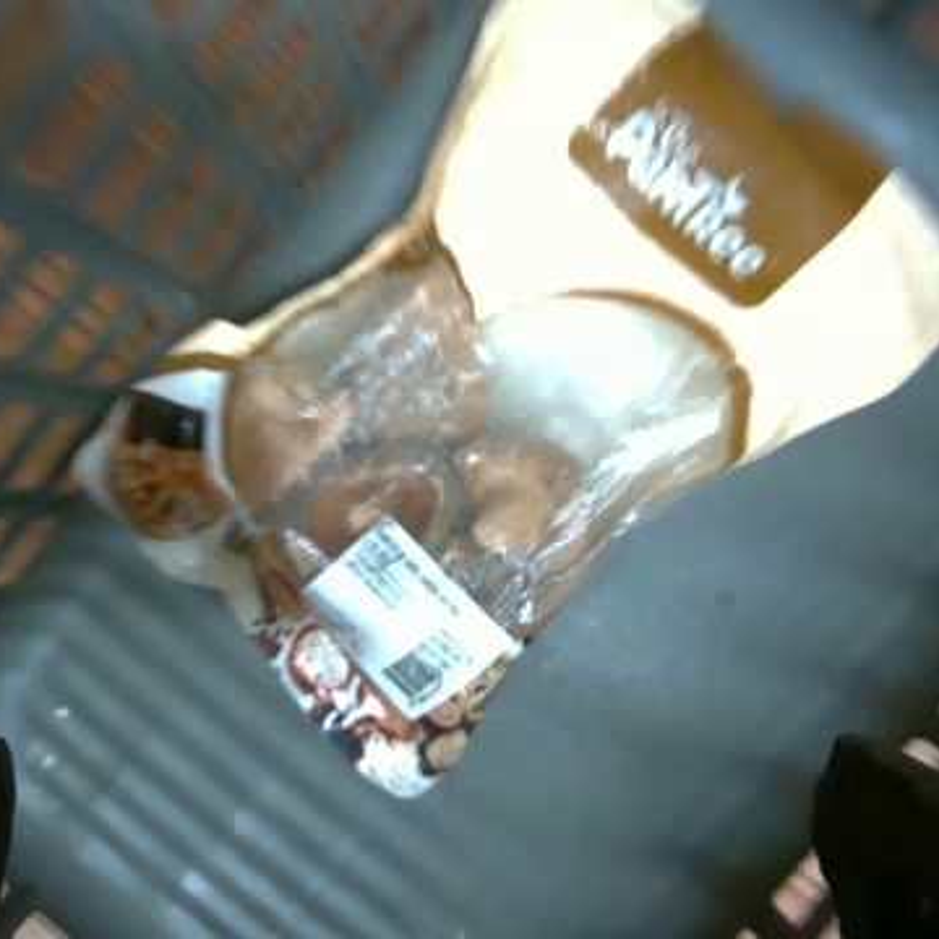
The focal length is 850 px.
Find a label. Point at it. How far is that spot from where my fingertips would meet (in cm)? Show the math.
Where the fingertips would meet: pixel (395, 771), depth ≈ 9.5 cm
Label: pixel (421, 640), depth ≈ 22.8 cm
Forward = object depth - fingertip depth = 22.8 - 9.5 = 13.3 cm
Right of the fingertips ≈ 0.5 cm
Down from the fingertips ≈ 1.1 cm
Straight-line distance = √(forward² + right² + down²) = √(13.3² + 0.5² + 1.1²) = 13.4 cm
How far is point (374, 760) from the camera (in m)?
0.248
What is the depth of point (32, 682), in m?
0.273
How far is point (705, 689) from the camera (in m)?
0.259
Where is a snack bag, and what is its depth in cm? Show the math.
Position in the image: (666, 283)
Edges: (251, 630), (785, 110)
Span in the image = √((785 - 251)² + (630 - 110)²) = 745 px
Real span ≈ 20.7 cm
Depth = focal length × real span / span in the image = 850 × 20.7 / 745 = 23.6 cm
